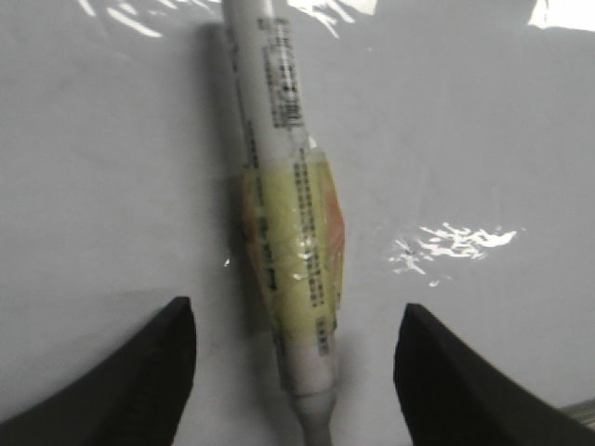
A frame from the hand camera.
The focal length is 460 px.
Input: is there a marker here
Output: Yes.
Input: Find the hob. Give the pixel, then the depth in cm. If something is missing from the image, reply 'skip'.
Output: skip
